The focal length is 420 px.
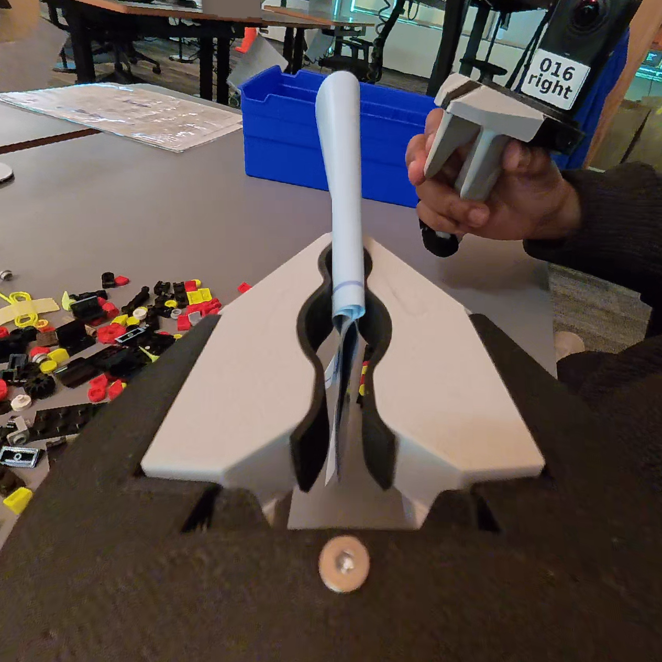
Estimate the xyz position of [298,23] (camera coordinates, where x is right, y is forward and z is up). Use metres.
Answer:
(-0.238, 2.922, 2.329)

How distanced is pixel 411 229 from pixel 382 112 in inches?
10.29

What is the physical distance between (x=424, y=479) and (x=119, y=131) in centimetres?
63.1

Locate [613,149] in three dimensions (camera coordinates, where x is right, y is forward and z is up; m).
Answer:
(2.528, 3.446, 1.628)

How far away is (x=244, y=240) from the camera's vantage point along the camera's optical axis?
1.283ft

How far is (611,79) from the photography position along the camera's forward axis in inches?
66.78

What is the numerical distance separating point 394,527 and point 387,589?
17.3cm

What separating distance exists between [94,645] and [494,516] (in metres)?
0.049

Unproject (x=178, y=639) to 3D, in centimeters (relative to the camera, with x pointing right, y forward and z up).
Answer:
(-1.6, 5.0, -3.2)

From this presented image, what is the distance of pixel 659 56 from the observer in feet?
13.489

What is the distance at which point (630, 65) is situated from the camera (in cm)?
204.3

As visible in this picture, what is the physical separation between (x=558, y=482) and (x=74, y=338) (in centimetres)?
27.3

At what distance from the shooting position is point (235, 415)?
0.076 metres

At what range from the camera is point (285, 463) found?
7.2 cm

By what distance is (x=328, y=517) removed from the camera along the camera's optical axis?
212mm

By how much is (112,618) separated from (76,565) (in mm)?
12

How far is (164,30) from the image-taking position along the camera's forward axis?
2.154 metres

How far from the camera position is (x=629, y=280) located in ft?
1.194
